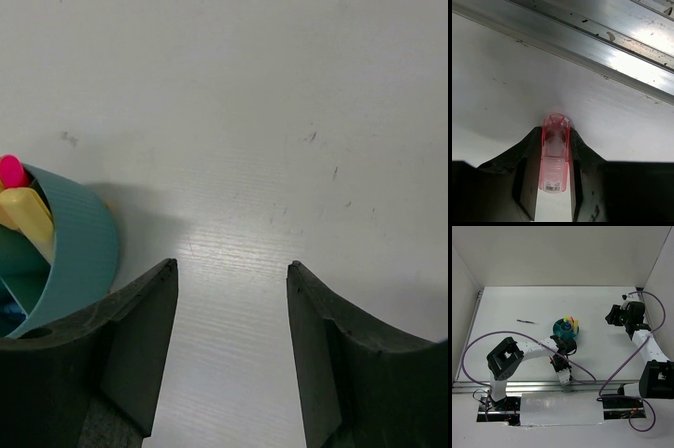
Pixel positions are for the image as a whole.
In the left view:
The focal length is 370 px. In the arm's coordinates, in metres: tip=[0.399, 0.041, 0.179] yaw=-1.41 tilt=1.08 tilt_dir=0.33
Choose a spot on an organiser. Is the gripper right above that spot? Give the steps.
Organiser: at (78, 252)
Going straight down, the gripper lands at: (299, 278)
Offset right in the picture ≈ -0.159 m
Offset up in the picture ≈ 0.018 m
Picture right, in the arm's axes = (cos(yaw), sin(yaw)) = (cos(-1.41), sin(-1.41)) = (0.160, -0.987)
Picture up, in the arm's axes = (-sin(yaw), cos(yaw)) = (0.987, 0.160)
Move = offset right × picture right + offset up × picture up = -0.159 × (0.160, -0.987) + 0.018 × (0.987, 0.160) = (-0.008, 0.160) m
Target = tip + move = (0.399, 0.041) + (-0.008, 0.160) = (0.391, 0.201) m
Distance to move = √((-0.008)² + 0.160²) = 0.160 m
Lined up (within 0.02 m)? 0.160 ≥ 0.02, so no
